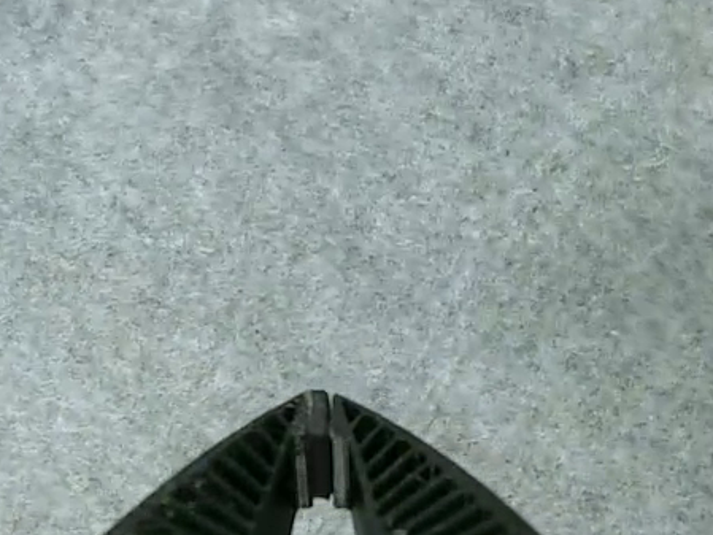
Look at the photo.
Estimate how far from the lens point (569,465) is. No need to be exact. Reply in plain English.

Looks like 27 centimetres.

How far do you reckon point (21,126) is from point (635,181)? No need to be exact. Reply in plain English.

It's about 22 centimetres.

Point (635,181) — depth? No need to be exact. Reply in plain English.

Estimated at 25 centimetres.

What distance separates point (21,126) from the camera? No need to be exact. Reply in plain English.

26 centimetres or so.

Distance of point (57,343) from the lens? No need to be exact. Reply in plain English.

Around 27 centimetres.

